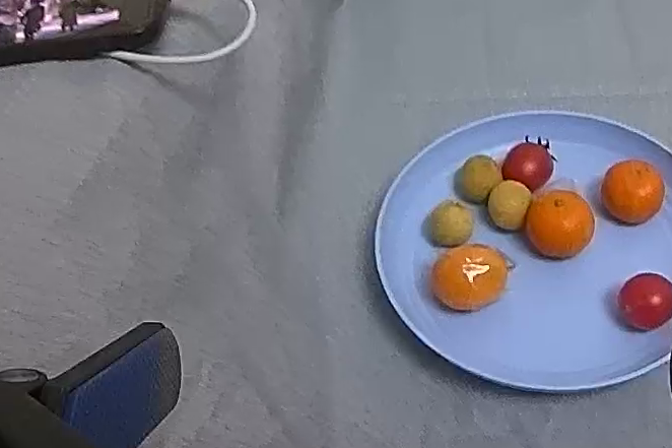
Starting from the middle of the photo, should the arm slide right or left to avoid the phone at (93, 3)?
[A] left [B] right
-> B
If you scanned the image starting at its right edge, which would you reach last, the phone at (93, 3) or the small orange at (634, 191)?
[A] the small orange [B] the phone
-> B
